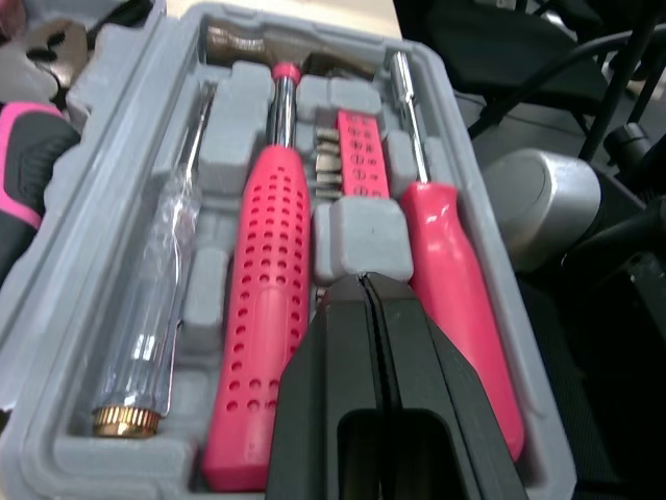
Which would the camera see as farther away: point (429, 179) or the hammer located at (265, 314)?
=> point (429, 179)
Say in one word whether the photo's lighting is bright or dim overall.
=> Bright
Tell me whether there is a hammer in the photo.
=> Yes, there is a hammer in the photo.
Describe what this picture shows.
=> A black gripper points over an open grey tool case holding a pink-handled hammer, a clear-handled screwdriver, a pink-handled driver and a set of bits.
